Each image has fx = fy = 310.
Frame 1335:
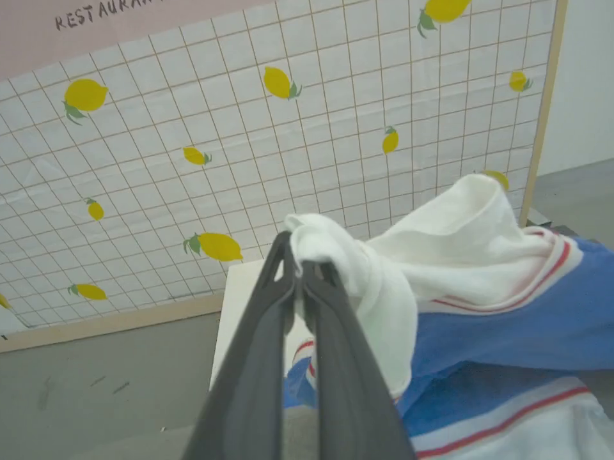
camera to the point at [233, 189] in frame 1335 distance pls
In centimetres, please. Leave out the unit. 60.4
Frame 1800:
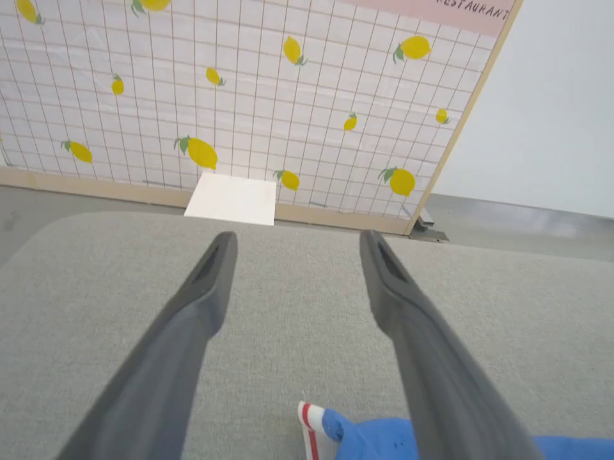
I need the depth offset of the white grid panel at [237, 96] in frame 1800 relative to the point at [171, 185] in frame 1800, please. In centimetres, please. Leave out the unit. -15.6
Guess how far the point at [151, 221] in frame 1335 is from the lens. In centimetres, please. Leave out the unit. 62.3
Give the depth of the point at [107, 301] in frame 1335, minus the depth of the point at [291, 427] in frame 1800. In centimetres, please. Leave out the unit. 49.6
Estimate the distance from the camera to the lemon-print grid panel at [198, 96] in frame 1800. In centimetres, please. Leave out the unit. 75.1
